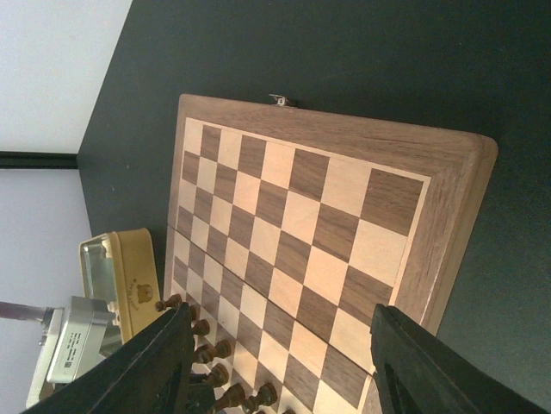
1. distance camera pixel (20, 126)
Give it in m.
0.685
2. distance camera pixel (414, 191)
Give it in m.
0.172
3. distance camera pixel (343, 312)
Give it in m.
0.210
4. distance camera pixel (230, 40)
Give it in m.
0.316
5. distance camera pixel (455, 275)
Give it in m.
0.181
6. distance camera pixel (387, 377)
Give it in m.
0.082
